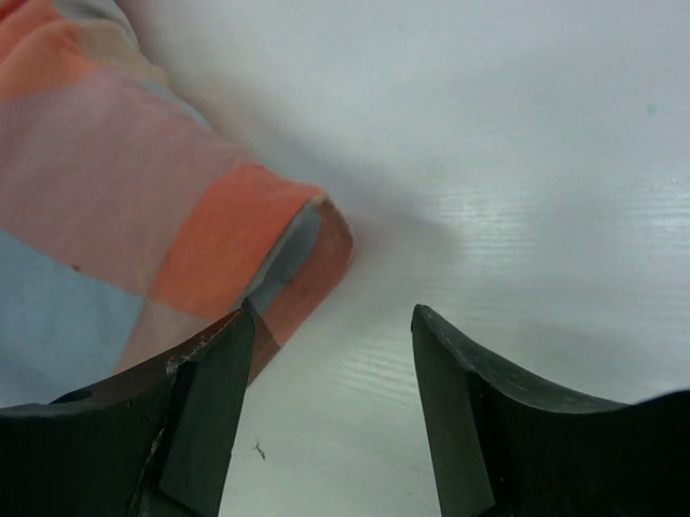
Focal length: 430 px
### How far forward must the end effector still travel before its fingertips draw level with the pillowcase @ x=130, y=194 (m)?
0.065 m

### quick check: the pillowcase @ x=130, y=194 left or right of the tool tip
Left

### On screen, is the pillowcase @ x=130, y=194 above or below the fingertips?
Above

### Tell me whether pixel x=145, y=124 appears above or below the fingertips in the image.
Above

